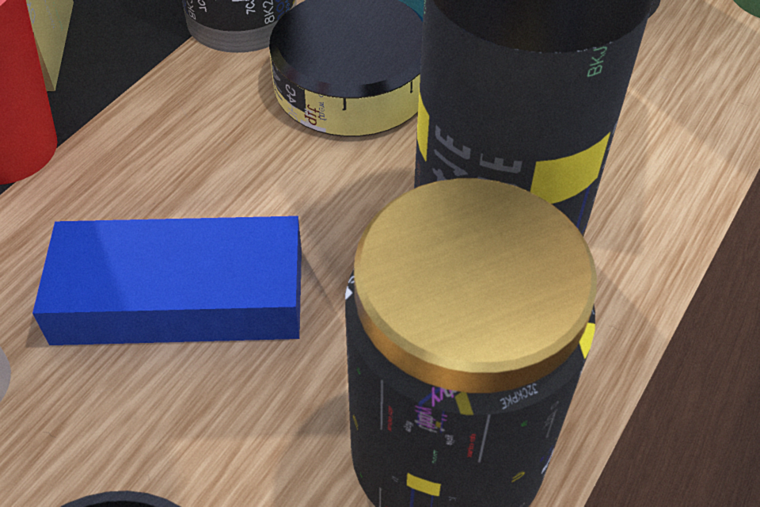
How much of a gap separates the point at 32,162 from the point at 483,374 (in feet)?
0.963

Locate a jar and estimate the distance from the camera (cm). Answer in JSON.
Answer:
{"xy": [465, 344], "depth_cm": 24.4}

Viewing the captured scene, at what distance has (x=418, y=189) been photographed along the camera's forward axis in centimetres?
27.9

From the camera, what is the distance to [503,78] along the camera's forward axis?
0.951ft

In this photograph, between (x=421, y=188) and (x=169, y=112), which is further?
(x=169, y=112)

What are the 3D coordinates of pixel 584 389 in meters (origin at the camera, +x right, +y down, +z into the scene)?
(0.086, 0.057, 0.376)

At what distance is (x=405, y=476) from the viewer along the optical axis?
11.72 inches

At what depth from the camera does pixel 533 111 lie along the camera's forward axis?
11.73 inches

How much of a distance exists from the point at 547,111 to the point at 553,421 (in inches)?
3.96

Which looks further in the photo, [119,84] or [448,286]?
[119,84]

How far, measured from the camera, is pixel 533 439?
10.93 inches

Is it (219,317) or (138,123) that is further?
(138,123)

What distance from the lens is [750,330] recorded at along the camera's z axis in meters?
1.424

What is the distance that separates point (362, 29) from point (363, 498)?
0.793ft

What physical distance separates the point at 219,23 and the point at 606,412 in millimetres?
290

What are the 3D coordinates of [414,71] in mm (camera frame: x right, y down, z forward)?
(17, -91, 450)

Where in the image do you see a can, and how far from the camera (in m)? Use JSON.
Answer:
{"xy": [347, 65], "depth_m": 0.449}

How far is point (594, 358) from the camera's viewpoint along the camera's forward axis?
0.386 m

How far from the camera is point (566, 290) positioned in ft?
0.838
